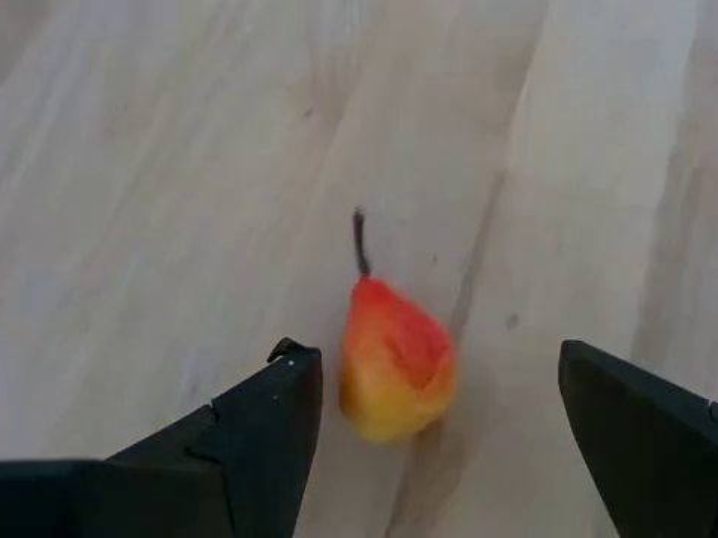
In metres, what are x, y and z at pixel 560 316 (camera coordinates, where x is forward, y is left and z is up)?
(0.124, -0.053, -0.012)

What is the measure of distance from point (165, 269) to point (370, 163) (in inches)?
2.41

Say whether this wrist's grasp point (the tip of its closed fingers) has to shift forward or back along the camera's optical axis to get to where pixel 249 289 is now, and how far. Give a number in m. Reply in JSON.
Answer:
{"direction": "forward", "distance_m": 0.019}

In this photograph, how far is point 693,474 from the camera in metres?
0.061

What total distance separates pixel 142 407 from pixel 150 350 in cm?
1.4

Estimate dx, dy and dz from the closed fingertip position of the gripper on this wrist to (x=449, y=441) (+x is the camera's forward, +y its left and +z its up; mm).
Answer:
(8, -4, -22)

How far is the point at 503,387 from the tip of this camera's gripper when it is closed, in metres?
0.024

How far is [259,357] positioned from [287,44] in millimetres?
92

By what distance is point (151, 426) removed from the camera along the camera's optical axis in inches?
4.68

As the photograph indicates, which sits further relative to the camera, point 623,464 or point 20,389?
point 20,389

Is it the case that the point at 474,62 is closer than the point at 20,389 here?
No

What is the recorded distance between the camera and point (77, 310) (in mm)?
126

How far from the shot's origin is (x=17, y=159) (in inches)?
5.43

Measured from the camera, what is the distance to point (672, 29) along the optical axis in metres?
0.147

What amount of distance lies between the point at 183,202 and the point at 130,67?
1.81 inches

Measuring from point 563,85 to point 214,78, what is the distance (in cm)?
10.3

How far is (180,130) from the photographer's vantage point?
13.9 centimetres

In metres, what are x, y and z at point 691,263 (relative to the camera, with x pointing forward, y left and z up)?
(0.127, -0.092, 0.002)

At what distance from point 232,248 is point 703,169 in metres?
0.136

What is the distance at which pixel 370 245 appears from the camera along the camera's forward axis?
13.0 centimetres

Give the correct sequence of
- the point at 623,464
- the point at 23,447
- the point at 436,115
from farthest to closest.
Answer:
the point at 436,115
the point at 23,447
the point at 623,464

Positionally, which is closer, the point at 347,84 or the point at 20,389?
the point at 20,389

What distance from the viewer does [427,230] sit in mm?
131

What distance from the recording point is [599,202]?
0.132 m

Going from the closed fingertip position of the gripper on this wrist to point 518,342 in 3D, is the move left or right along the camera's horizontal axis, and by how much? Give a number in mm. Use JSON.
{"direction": "right", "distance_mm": 23}

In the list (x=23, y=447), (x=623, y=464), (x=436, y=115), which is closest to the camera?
(x=623, y=464)

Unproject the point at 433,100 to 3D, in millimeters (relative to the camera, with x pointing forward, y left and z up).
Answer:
(141, -22, 49)
